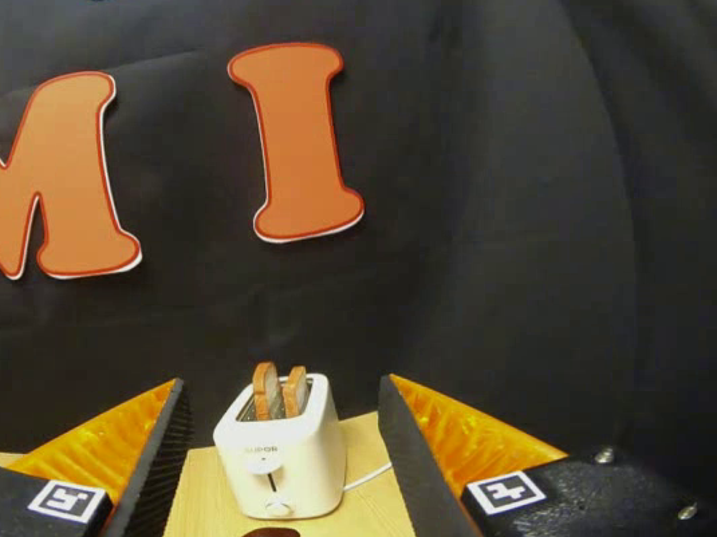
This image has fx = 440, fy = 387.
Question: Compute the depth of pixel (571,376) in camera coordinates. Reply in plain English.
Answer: Close to 64.4 cm.

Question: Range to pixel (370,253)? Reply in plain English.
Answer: Looks like 60.6 cm.

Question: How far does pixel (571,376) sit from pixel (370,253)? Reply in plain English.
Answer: roughly 42.4 cm

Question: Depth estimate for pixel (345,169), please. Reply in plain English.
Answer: Around 56.6 cm.

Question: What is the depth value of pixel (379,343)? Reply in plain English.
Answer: 64.1 cm.

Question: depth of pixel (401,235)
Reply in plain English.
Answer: About 61.2 cm from the camera.

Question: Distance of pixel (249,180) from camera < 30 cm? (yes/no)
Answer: no

